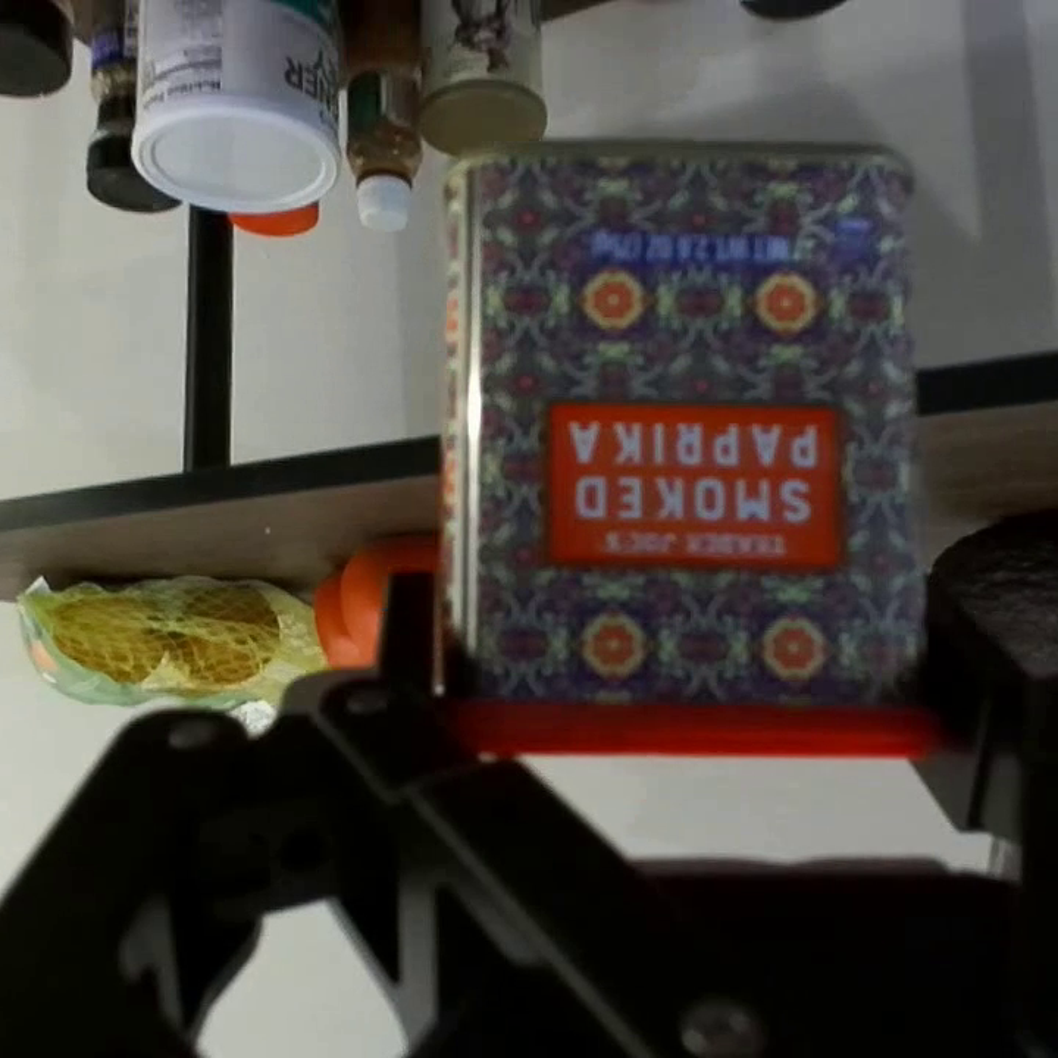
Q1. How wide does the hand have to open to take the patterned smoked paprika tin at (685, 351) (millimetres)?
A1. Close to 61mm.

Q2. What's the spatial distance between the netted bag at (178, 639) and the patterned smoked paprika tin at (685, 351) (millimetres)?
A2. Straight line: 398mm.

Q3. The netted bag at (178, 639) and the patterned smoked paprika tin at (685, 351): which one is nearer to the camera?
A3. Should be the patterned smoked paprika tin.

